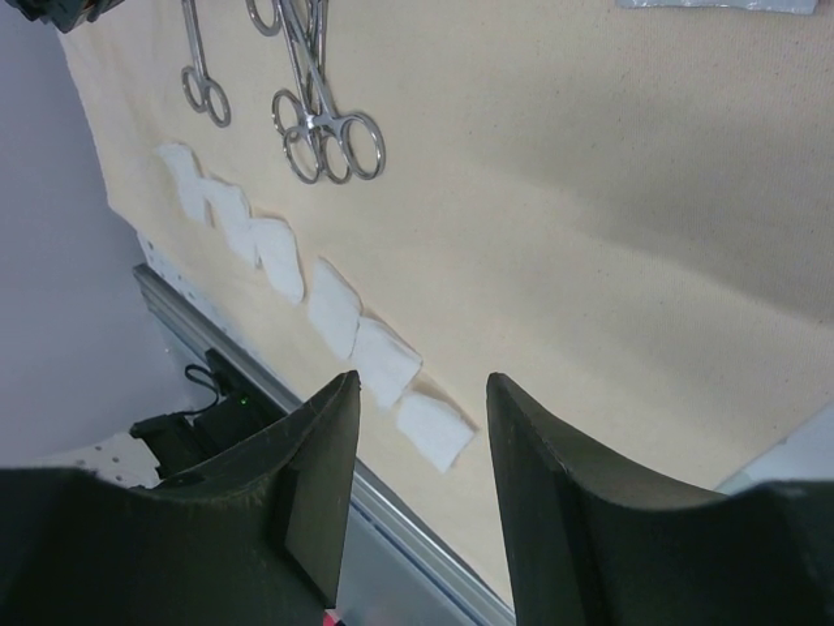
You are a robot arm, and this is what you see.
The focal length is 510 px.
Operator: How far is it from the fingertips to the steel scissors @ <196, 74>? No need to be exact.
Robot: around 29 centimetres
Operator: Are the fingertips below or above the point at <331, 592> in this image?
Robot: above
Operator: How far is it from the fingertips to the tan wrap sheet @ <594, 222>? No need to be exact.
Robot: around 9 centimetres
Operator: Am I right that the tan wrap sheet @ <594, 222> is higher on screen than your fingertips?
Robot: yes
